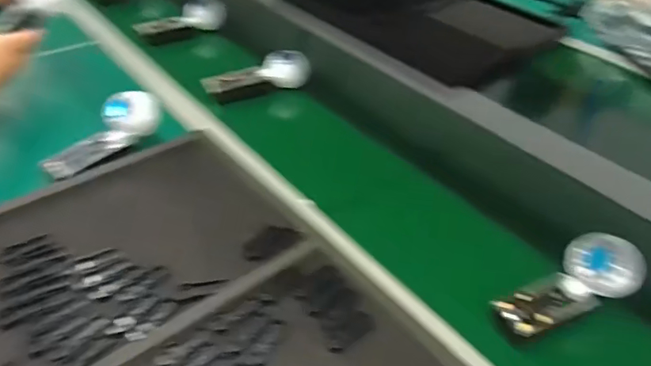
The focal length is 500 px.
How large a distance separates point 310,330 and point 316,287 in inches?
1.95

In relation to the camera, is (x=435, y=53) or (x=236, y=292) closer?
(x=236, y=292)

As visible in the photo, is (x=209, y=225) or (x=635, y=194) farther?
(x=635, y=194)

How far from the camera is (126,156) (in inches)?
26.77

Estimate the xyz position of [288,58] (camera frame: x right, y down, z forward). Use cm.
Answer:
(-6.6, -22.3, 89.2)

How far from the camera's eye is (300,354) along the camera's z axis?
475mm

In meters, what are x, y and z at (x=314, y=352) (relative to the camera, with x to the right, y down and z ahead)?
(-0.010, 0.162, 0.478)

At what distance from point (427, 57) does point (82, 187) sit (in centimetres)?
79.1

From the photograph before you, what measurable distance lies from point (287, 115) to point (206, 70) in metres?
0.272

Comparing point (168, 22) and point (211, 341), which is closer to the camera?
point (211, 341)

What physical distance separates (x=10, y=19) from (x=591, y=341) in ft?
2.912

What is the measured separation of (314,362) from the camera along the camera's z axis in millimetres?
470

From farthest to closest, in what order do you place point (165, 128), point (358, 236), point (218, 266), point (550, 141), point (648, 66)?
1. point (648, 66)
2. point (550, 141)
3. point (165, 128)
4. point (358, 236)
5. point (218, 266)

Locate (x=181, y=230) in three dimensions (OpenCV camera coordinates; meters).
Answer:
(-0.166, 0.054, 0.577)

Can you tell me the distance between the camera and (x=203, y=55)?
3.470ft

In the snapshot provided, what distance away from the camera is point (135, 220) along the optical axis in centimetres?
58.7

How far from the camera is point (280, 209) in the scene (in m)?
0.596

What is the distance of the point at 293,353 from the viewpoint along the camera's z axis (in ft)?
1.559

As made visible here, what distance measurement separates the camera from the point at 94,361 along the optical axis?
1.511ft

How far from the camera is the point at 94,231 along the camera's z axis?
0.580m

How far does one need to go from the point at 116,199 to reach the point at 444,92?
24.23 inches

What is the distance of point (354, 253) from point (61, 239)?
0.334 meters

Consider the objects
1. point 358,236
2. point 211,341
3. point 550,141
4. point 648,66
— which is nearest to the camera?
point 211,341
